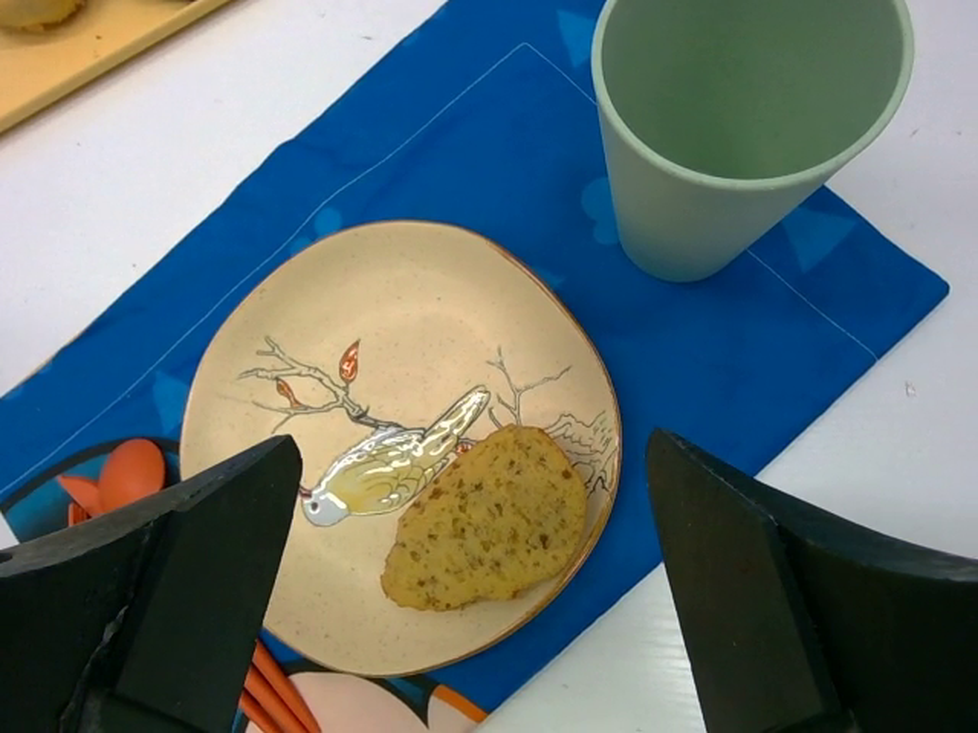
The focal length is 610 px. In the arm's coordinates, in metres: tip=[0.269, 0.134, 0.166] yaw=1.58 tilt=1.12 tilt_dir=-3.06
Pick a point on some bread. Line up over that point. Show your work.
Bread: pixel (494, 527)
Where the gripper would land: (523, 478)
Offset right in the picture ≈ -0.013 m
Offset up in the picture ≈ -0.020 m
Picture right, in the arm's axes = (cos(yaw), sin(yaw)) = (cos(1.58), sin(1.58)) = (-0.009, 1.000)
Picture up, in the arm's axes = (-sin(yaw), cos(yaw)) = (-1.000, -0.009)
Move = offset right * picture right + offset up * picture up = -0.013 * (-0.009, 1.000) + (-0.020) * (-1.000, -0.009) = (0.020, -0.013) m
Target = tip + move = (0.269, 0.134) + (0.020, -0.013) = (0.289, 0.121) m
Distance to move = sqrt(0.020^2 + (-0.013)^2) = 0.024 m
Already lined up (within 0.02 m)? 0.024 >= 0.02, so no
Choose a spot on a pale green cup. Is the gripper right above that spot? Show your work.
Pale green cup: pixel (735, 103)
Where the gripper would land: (523, 478)
Offset right in the picture ≈ 0.094 m
Offset up in the picture ≈ 0.145 m
Picture right, in the arm's axes = (cos(yaw), sin(yaw)) = (cos(1.58), sin(1.58)) = (-0.009, 1.000)
Picture up, in the arm's axes = (-sin(yaw), cos(yaw)) = (-1.000, -0.009)
Move = offset right * picture right + offset up * picture up = 0.094 * (-0.009, 1.000) + 0.145 * (-1.000, -0.009) = (-0.146, 0.093) m
Target = tip + move = (0.269, 0.134) + (-0.146, 0.093) = (0.123, 0.227) m
Distance to move = sqrt((-0.146)^2 + 0.093^2) = 0.173 m
Lined up (within 0.02 m)? 0.173 >= 0.02, so no
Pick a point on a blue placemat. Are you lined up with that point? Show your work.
Blue placemat: pixel (469, 129)
Where the gripper would land: (523, 478)
Offset right in the picture ≈ -0.025 m
Offset up in the picture ≈ 0.180 m
Picture right, in the arm's axes = (cos(yaw), sin(yaw)) = (cos(1.58), sin(1.58)) = (-0.009, 1.000)
Picture up, in the arm's axes = (-sin(yaw), cos(yaw)) = (-1.000, -0.009)
Move = offset right * picture right + offset up * picture up = -0.025 * (-0.009, 1.000) + 0.180 * (-1.000, -0.009) = (-0.180, -0.027) m
Target = tip + move = (0.269, 0.134) + (-0.180, -0.027) = (0.089, 0.107) m
Distance to move = sqrt((-0.180)^2 + (-0.027)^2) = 0.182 m
Lined up (within 0.02 m)? 0.182 >= 0.02, so no
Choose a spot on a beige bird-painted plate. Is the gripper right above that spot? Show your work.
Beige bird-painted plate: pixel (402, 339)
Where the gripper would land: (523, 478)
Offset right in the picture ≈ -0.058 m
Offset up in the picture ≈ 0.069 m
Picture right, in the arm's axes = (cos(yaw), sin(yaw)) = (cos(1.58), sin(1.58)) = (-0.009, 1.000)
Picture up, in the arm's axes = (-sin(yaw), cos(yaw)) = (-1.000, -0.009)
Move = offset right * picture right + offset up * picture up = -0.058 * (-0.009, 1.000) + 0.069 * (-1.000, -0.009) = (-0.068, -0.059) m
Target = tip + move = (0.269, 0.134) + (-0.068, -0.059) = (0.201, 0.075) m
Distance to move = sqrt((-0.068)^2 + (-0.059)^2) = 0.090 m
Lined up (within 0.02 m)? 0.090 >= 0.02, so no
